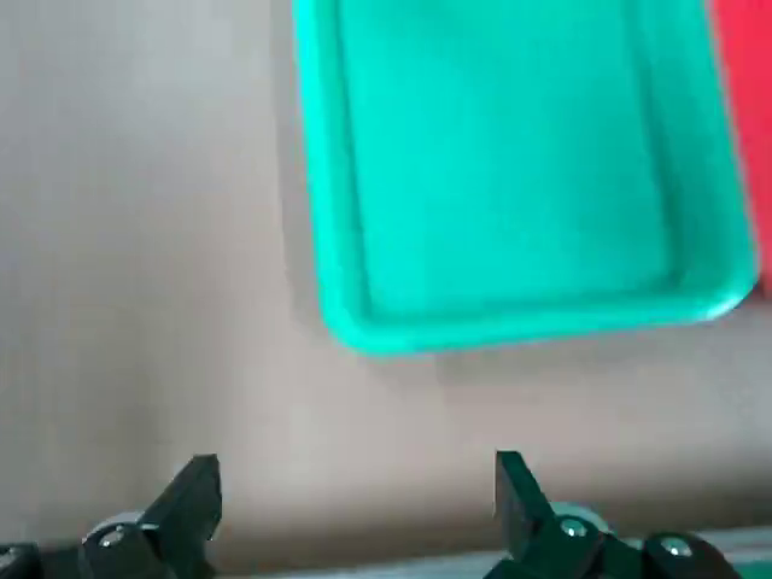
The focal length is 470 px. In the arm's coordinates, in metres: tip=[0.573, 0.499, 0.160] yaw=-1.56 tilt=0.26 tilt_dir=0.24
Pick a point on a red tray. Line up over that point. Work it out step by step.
Red tray: at (743, 21)
Spot straight below the gripper: (390, 406)
Gap right in the image ≈ 0.249 m
Gap up in the image ≈ 0.261 m
Image right, in the arm's axes = (cos(yaw), sin(yaw)) = (cos(-1.56), sin(-1.56)) = (0.011, -1.000)
Image up, in the arm's axes = (-sin(yaw), cos(yaw)) = (1.000, 0.011)
Move = gap right × image right + gap up × image up = 0.249 × (0.011, -1.000) + 0.261 × (1.000, 0.011) = (0.264, -0.246) m
Target = tip + move = (0.573, 0.499) + (0.264, -0.246) = (0.837, 0.253) m
Length of the move = √(0.264² + (-0.246)²) = 0.361 m
Lined up before moving (within 0.02 m)? 0.361 ≥ 0.02, so no
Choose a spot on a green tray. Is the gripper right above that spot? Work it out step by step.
Green tray: at (524, 171)
Spot straight below the gripper: (390, 406)
Gap right in the image ≈ 0.094 m
Gap up in the image ≈ 0.158 m
Image right, in the arm's axes = (cos(yaw), sin(yaw)) = (cos(-1.56), sin(-1.56)) = (0.011, -1.000)
Image up, in the arm's axes = (-sin(yaw), cos(yaw)) = (1.000, 0.011)
Move = gap right × image right + gap up × image up = 0.094 × (0.011, -1.000) + 0.158 × (1.000, 0.011) = (0.159, -0.092) m
Target = tip + move = (0.573, 0.499) + (0.159, -0.092) = (0.732, 0.407) m
Length of the move = √(0.159² + (-0.092)²) = 0.184 m
Lined up (within 0.02 m)? 0.184 ≥ 0.02, so no
